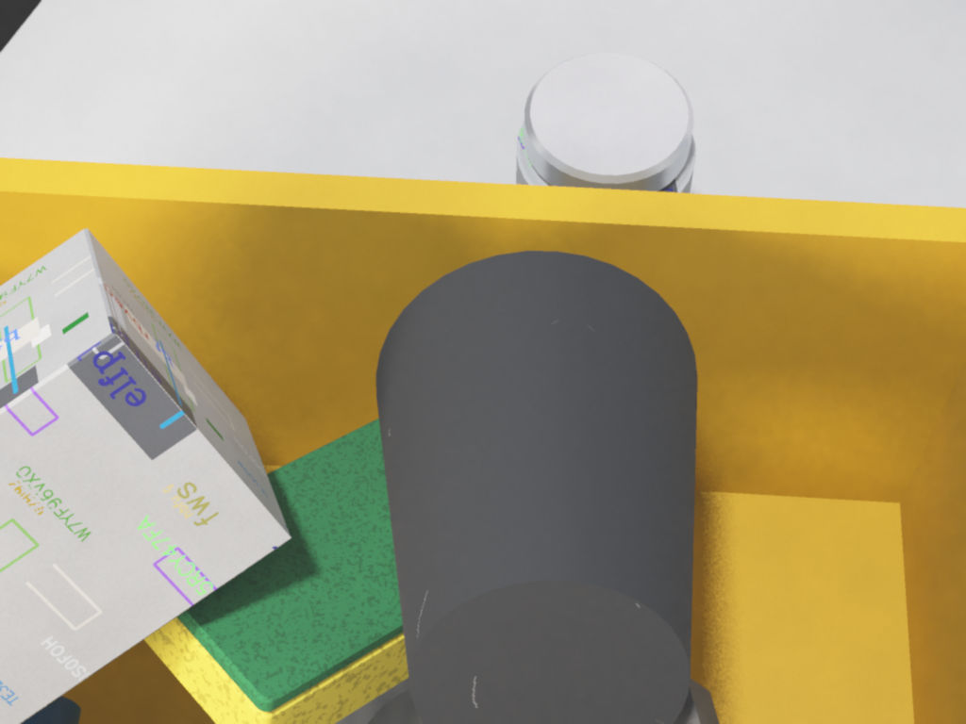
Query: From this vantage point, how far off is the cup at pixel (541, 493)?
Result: Roughly 38.0 centimetres.
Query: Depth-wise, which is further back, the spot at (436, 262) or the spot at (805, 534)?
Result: The spot at (805, 534).
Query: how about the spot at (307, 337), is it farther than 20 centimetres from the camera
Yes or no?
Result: Yes.
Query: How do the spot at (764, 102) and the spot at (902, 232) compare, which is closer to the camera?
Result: The spot at (902, 232).
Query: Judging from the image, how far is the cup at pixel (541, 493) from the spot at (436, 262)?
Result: Roughly 14.8 centimetres.
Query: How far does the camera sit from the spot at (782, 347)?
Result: Roughly 53.9 centimetres.
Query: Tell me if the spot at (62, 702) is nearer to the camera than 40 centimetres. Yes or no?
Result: No.
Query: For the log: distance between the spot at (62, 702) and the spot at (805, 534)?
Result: Roughly 27.2 centimetres.
